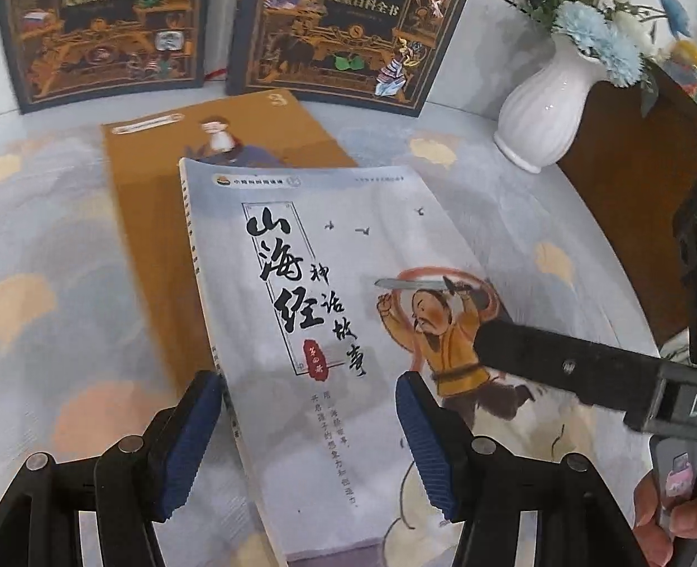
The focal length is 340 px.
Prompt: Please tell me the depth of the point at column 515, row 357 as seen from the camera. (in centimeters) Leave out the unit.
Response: 11.3

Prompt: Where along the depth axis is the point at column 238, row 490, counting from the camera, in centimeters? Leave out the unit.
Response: 11.5

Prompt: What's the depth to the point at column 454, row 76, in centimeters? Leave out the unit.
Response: 35.0

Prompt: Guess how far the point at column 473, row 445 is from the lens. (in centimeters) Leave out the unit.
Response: 7.4

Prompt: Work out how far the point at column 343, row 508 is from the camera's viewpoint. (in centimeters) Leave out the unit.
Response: 11.4

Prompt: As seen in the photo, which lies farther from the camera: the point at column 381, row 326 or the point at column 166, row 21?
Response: point at column 166, row 21

